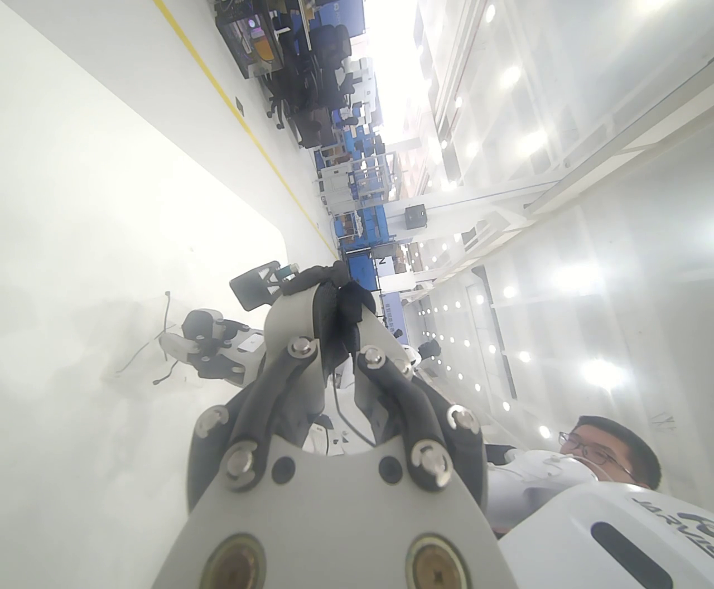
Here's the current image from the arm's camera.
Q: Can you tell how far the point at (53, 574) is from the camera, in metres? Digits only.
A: 0.191
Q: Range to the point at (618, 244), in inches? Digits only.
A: 135.4
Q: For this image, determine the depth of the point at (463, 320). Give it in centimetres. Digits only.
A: 656.1
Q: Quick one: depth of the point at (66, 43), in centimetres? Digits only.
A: 92.4
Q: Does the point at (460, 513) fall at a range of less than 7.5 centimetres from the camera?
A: yes
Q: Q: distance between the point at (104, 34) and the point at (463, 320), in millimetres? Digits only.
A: 7167
